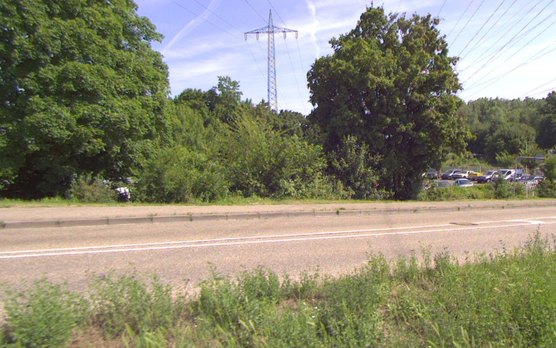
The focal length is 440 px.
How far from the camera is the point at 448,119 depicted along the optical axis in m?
20.9

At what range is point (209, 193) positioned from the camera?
1829 cm

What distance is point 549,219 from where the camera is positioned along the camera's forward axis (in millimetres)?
12469

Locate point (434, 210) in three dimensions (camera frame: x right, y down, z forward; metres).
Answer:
(5.50, 1.25, 15.08)

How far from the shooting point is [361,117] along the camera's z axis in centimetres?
2183

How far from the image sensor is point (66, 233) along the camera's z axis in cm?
806

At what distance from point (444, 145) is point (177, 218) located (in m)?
17.1

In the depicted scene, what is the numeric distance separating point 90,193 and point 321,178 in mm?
9820

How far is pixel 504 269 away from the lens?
14.2 feet

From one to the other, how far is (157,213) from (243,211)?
2.43 metres

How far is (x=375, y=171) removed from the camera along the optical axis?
2040cm

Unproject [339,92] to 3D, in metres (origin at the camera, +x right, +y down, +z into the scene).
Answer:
(3.13, -3.96, 22.06)

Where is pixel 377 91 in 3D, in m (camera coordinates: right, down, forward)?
(5.73, -4.58, 24.99)

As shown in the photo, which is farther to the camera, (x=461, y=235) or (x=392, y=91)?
(x=392, y=91)

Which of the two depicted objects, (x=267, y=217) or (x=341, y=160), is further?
(x=341, y=160)

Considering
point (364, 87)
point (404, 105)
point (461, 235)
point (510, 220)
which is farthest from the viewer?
point (404, 105)

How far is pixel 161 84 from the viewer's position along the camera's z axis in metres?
19.1

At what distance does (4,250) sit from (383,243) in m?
5.44

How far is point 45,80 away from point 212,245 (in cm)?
1099

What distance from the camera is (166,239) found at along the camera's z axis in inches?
281

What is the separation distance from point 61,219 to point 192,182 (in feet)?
27.3

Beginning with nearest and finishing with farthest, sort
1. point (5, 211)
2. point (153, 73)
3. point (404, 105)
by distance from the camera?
point (5, 211), point (153, 73), point (404, 105)

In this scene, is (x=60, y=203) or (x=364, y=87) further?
(x=364, y=87)
